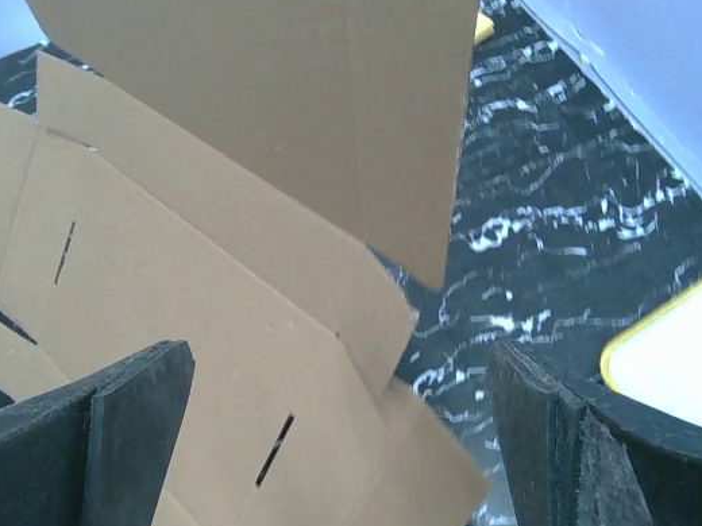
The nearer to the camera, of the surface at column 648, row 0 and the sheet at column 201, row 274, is the sheet at column 201, row 274.
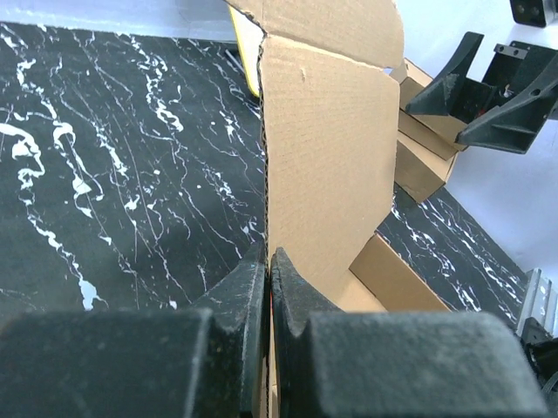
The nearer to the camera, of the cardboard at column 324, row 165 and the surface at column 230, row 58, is the cardboard at column 324, row 165.
